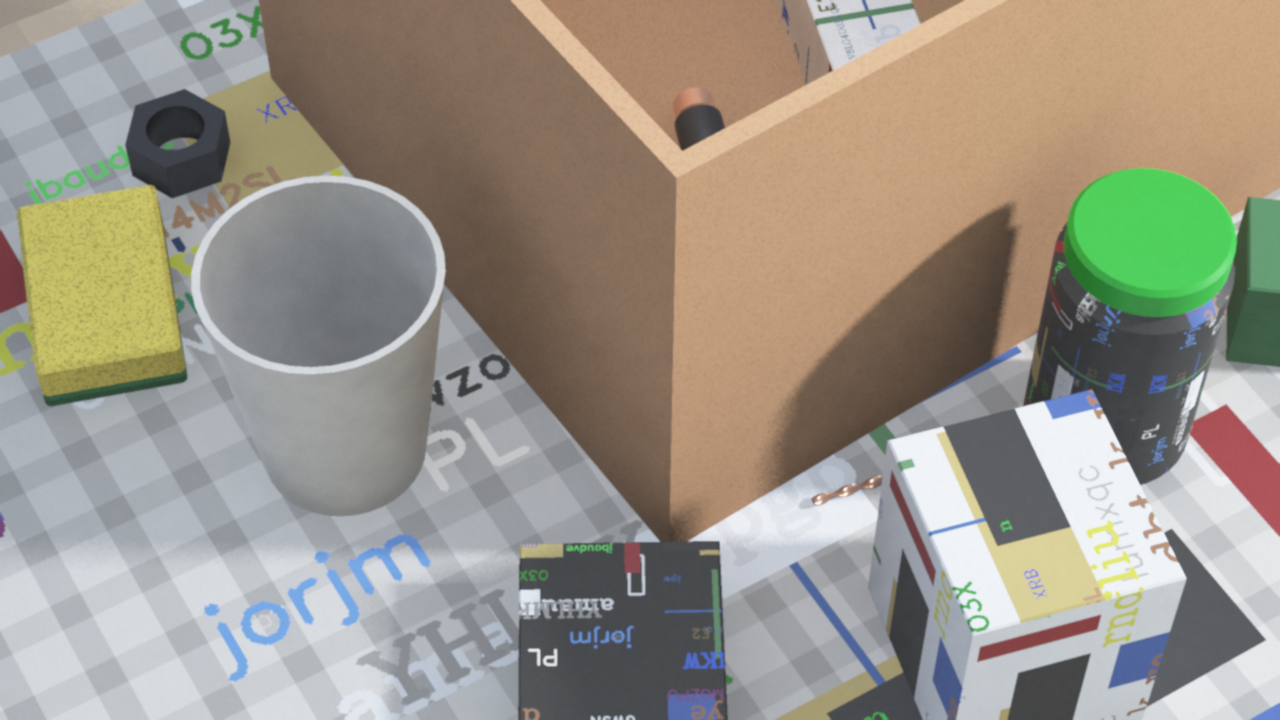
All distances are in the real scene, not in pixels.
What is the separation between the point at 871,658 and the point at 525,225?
0.21 m

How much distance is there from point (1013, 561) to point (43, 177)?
1.534ft

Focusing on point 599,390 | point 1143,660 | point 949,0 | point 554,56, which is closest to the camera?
point 554,56

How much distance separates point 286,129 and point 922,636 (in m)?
0.38

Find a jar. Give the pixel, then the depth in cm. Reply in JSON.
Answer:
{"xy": [1137, 308], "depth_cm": 94.5}

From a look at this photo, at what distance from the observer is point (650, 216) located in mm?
877

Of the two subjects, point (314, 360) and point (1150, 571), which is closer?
point (1150, 571)

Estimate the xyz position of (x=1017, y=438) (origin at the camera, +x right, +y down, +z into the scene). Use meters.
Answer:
(0.132, 0.027, 0.932)

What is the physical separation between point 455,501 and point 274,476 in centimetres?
7.0

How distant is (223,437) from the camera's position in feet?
3.45

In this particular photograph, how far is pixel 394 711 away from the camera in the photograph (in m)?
0.98

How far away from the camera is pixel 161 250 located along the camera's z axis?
107.7 centimetres

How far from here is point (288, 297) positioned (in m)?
1.02

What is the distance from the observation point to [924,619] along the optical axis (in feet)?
3.09

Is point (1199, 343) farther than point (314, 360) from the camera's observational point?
No

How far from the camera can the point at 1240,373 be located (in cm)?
107.2

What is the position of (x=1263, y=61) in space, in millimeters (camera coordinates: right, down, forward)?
(243, -116, 1038)

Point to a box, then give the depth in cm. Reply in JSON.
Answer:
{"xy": [1023, 568], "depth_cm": 90.0}

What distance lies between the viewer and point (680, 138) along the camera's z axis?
44.25 inches
